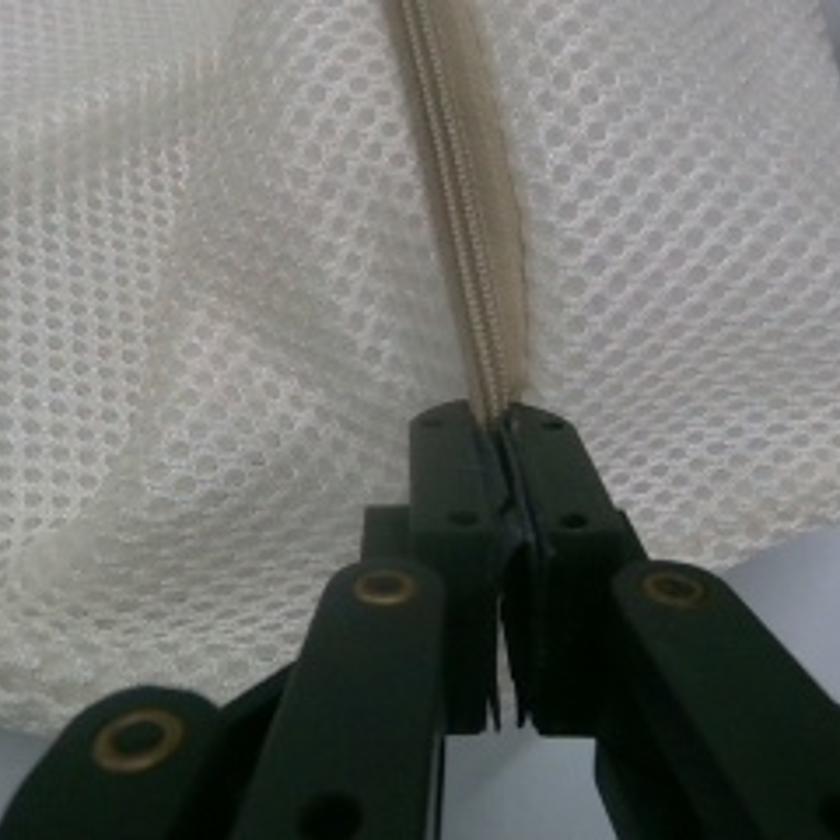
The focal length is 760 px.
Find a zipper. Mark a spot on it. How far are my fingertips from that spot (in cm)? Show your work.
Where the fingertips would meet: pixel (478, 470), depth ≈ 11.4 cm
Zipper: pixel (460, 194), depth ≈ 11.2 cm
Ahead = object depth - fingertip depth = 11.2 - 11.4 = -0.2 cm
Right of the fingertips ≈ -0.3 cm
Down from the fingertips ≈ -4.1 cm
Total distance = √(ahead² + right² + down²) = √((-0.2)² + (-0.3)² + (-4.1)²) = 4.1 cm
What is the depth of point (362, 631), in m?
0.065
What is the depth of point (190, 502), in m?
0.112
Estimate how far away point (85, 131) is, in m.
0.169
